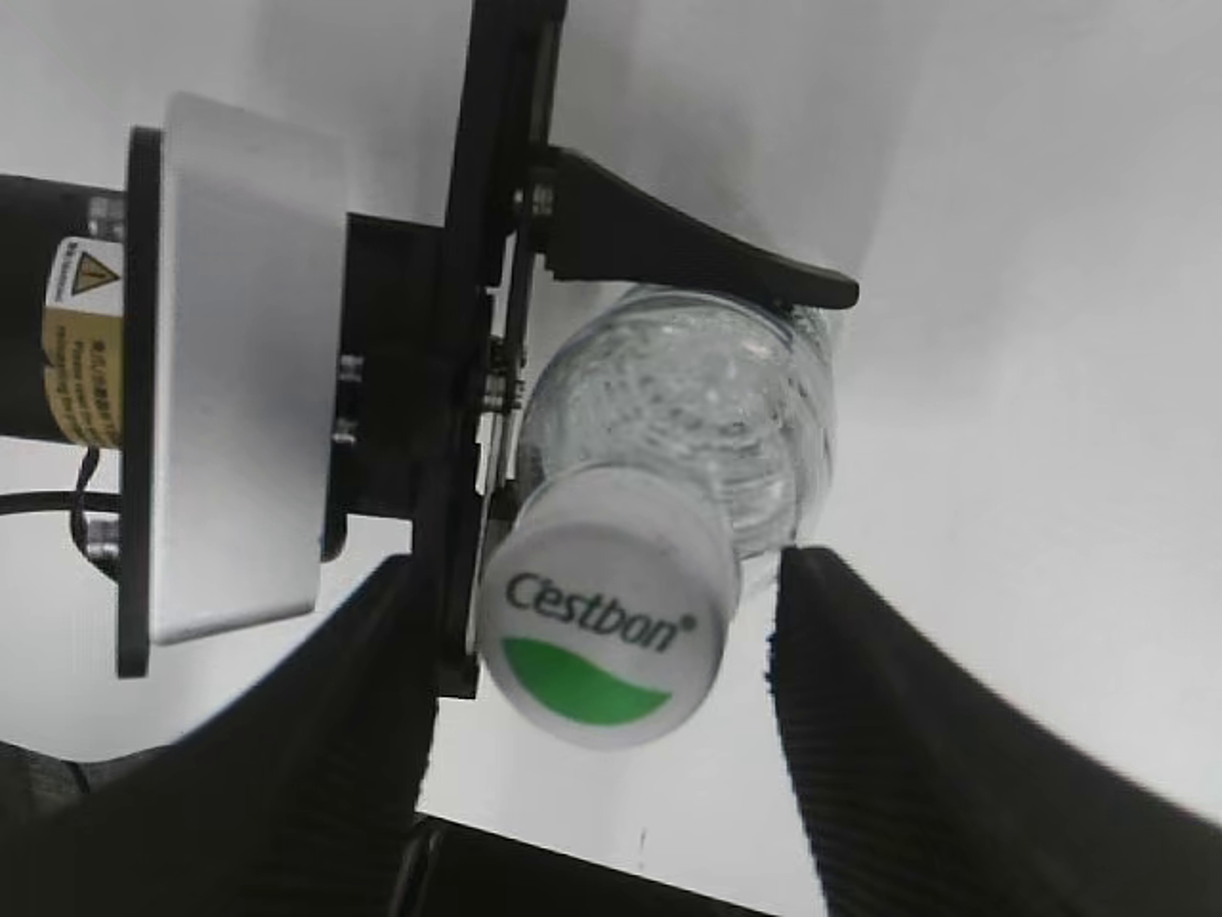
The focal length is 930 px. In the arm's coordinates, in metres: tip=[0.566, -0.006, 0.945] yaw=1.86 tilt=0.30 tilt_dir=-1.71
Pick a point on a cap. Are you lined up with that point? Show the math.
Cap: pixel (606, 625)
Spot straight below the gripper: (607, 620)
Error right in the picture ≈ 0.002 m
Error up in the picture ≈ 0.005 m
Picture right, in the arm's axes = (cos(yaw), sin(yaw)) = (cos(1.86), sin(1.86)) = (-0.285, 0.958)
Picture up, in the arm's axes = (-sin(yaw), cos(yaw)) = (-0.958, -0.285)
Move = error right × picture right + error up × picture up = 0.002 × (-0.285, 0.958) + 0.005 × (-0.958, -0.285) = (-0.005, 0.000) m
Target = tip + move = (0.566, -0.006) + (-0.005, 0.000) = (0.561, -0.006) m
Distance to move = √((-0.005)² + 0.000²) = 0.005 m
Lined up (within 0.02 m)? 0.005 < 0.02, so yes
